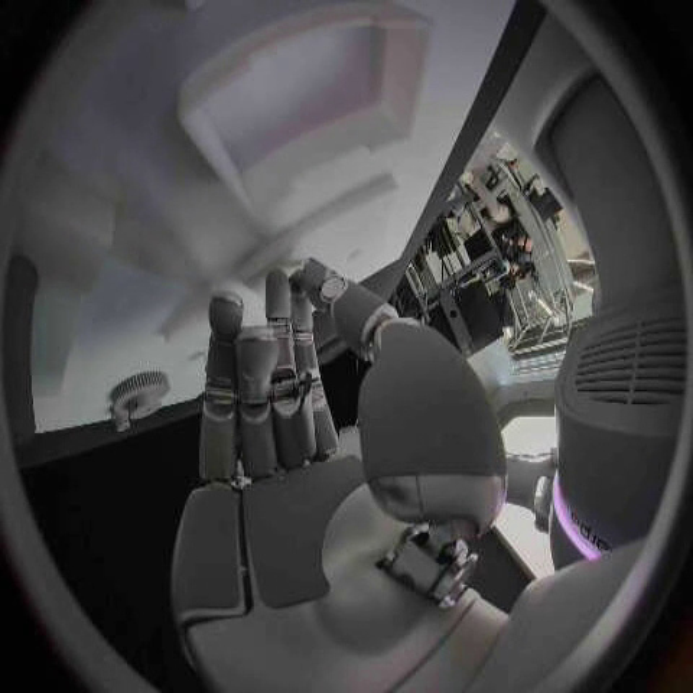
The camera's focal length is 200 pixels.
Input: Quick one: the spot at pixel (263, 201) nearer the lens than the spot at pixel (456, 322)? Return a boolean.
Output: true
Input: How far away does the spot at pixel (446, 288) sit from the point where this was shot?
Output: 992 mm
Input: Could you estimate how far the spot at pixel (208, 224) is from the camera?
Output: 68 mm
